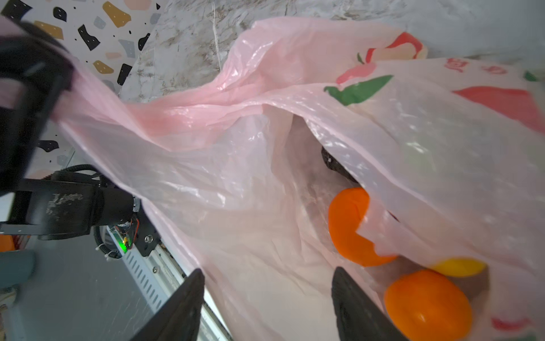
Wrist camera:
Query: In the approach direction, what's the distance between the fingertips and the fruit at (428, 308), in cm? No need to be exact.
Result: 3 cm
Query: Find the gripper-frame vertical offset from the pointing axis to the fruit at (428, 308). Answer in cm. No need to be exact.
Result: 7 cm down
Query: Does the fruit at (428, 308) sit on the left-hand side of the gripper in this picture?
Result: no
